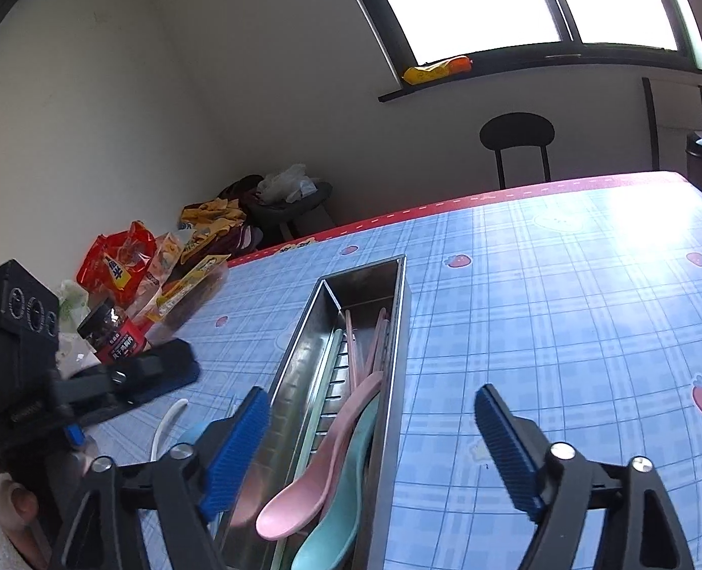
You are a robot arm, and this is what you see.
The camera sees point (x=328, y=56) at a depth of 37.8 inches.
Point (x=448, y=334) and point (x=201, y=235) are 38.4 inches apart.
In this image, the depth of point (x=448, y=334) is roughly 9.5 inches.
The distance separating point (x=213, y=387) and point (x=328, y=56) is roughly 46.7 inches.
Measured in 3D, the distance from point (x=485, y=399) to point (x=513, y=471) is 1.3 inches.
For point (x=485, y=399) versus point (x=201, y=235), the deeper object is point (x=201, y=235).
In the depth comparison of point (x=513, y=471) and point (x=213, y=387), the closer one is point (x=513, y=471).
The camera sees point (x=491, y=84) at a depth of 32.9 inches.
